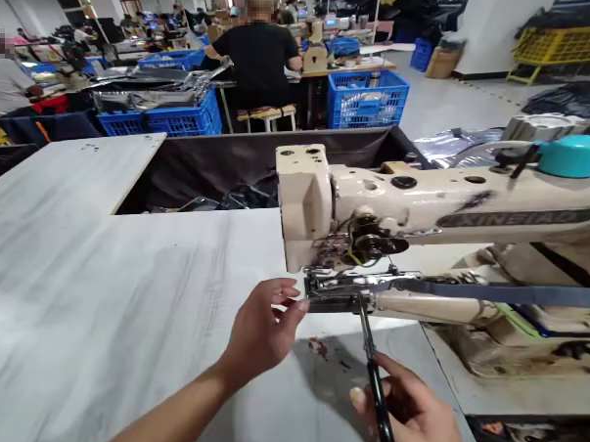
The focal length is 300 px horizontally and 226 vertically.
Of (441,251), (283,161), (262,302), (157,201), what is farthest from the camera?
(157,201)

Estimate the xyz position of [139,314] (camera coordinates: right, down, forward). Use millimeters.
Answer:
(-299, 238, 549)

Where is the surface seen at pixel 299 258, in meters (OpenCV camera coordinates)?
(0.003, 0.053, 0.325)

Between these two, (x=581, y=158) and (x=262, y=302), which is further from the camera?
(x=262, y=302)

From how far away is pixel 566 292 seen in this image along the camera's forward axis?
34.5 cm

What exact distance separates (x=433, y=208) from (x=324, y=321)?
15.25 inches

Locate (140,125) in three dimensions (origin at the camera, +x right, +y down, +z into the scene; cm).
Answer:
(-91.3, -74.6, 171.2)

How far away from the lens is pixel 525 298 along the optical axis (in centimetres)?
35.6

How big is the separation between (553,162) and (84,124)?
2.20 meters

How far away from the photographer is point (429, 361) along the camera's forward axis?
1.630 ft

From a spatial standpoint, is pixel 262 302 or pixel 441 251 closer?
pixel 262 302

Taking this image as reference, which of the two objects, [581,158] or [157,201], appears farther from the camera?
[157,201]

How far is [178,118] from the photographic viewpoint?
5.616 ft

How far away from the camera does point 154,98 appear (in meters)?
1.59

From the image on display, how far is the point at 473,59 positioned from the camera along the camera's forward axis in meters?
4.15

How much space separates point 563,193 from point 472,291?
17.2cm

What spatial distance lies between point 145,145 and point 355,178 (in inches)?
54.94

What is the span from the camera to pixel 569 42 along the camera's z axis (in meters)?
3.59

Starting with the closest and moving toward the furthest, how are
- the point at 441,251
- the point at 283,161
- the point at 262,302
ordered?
the point at 283,161 < the point at 262,302 < the point at 441,251

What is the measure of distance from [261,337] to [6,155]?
6.068 feet

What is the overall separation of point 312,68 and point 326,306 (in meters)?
2.43

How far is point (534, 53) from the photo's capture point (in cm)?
381.0

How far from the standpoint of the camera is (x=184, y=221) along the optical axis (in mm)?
808
